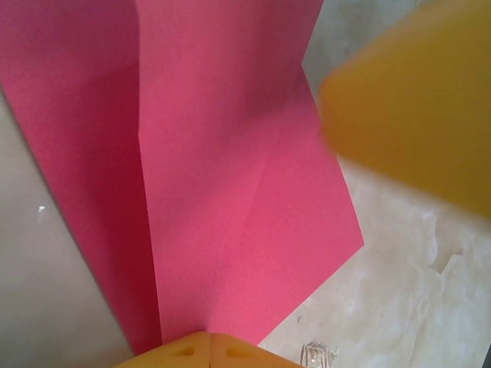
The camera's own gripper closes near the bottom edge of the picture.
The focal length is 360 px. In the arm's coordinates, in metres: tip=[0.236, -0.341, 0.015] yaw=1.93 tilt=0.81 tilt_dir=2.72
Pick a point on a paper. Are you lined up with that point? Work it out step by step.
Paper: pixel (167, 117)
Spot straight below the gripper: (200, 348)
Error right in the picture: about -0.012 m
Error up in the picture: about 0.061 m
Picture right, in the arm's axes = (cos(yaw), sin(yaw)) = (cos(1.93), sin(1.93)) = (-0.352, 0.936)
Picture up, in the arm's axes = (-sin(yaw), cos(yaw)) = (-0.936, -0.352)
Move = error right * picture right + error up * picture up = -0.012 * (-0.352, 0.936) + 0.061 * (-0.936, -0.352) = (-0.053, -0.033) m
Target = tip + move = (0.236, -0.341) + (-0.053, -0.033) = (0.183, -0.374) m
Length of the move = sqrt((-0.053)^2 + (-0.033)^2) = 0.062 m
Lined up (within 0.02 m)? 0.062 >= 0.02, so no
